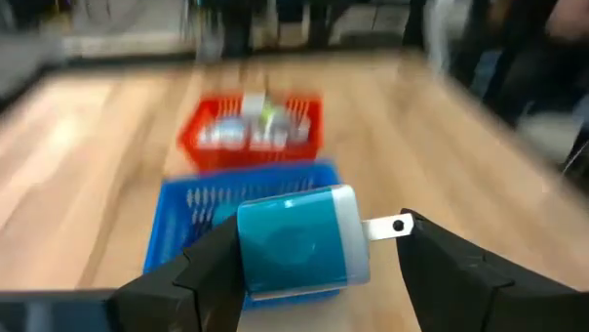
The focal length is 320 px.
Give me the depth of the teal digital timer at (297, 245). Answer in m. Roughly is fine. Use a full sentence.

The teal digital timer at (297, 245) is at a depth of 0.08 m.

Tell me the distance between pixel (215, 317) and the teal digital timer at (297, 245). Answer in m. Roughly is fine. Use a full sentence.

The teal digital timer at (297, 245) lies at a distance from pixel (215, 317) of about 0.03 m.

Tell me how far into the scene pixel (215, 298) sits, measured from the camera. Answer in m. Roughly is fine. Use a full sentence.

The distance from the camera to pixel (215, 298) is 0.07 m.

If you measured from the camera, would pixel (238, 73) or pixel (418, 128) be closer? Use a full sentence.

Between pixel (238, 73) and pixel (418, 128), the one more in the foreground is pixel (418, 128).

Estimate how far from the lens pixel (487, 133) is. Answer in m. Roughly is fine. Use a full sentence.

Measured from the camera, pixel (487, 133) is 0.43 m away.

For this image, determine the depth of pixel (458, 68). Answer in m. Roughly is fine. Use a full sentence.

Seen from the camera, pixel (458, 68) lies at a depth of 0.69 m.

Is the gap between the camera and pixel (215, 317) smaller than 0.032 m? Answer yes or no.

no

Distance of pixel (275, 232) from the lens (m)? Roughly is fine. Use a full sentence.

The depth at pixel (275, 232) is 0.08 m.

